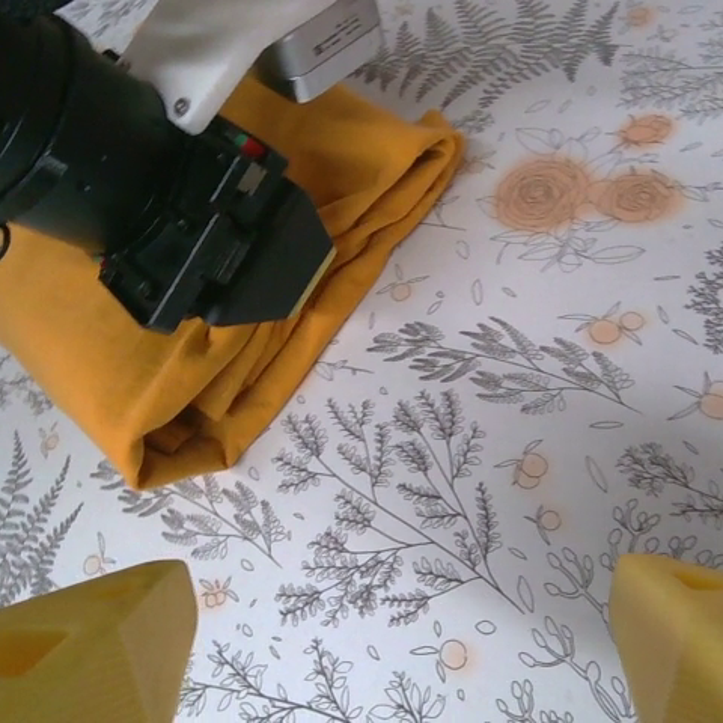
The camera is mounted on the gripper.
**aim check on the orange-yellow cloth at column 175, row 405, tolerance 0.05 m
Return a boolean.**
false

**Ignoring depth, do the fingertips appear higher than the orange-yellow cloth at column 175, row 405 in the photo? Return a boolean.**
false

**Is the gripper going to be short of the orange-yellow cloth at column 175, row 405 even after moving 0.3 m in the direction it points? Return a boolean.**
false

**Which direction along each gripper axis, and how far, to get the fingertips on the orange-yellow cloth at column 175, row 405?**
0.082 m left / 0.035 m down / 0.121 m forward

